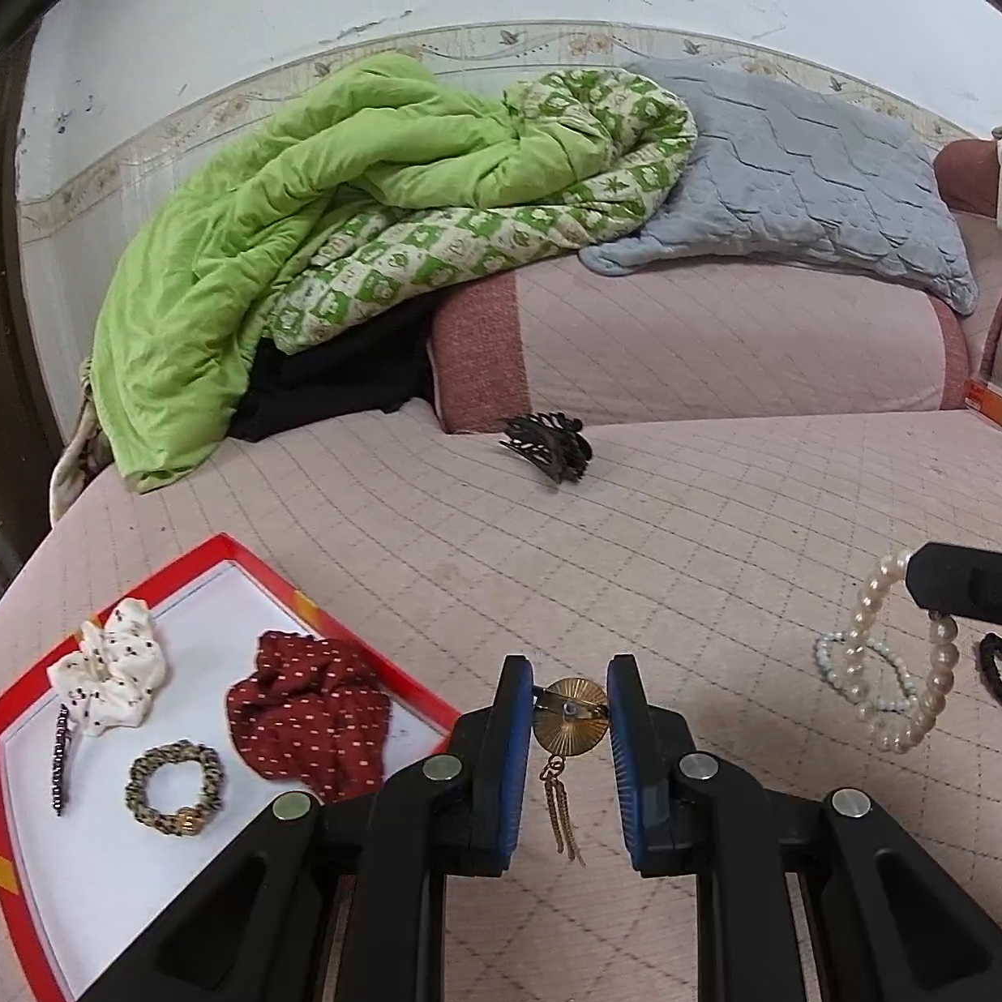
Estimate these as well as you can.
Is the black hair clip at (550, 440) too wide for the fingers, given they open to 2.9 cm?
Yes.
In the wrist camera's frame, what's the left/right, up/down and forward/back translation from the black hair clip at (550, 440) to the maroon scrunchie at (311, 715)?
Left 8.9 cm; down 15.4 cm; back 22.4 cm.
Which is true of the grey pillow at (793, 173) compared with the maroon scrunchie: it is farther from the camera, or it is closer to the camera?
Farther.
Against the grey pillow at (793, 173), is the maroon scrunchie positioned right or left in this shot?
Left.
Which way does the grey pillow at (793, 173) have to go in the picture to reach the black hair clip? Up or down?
Down.
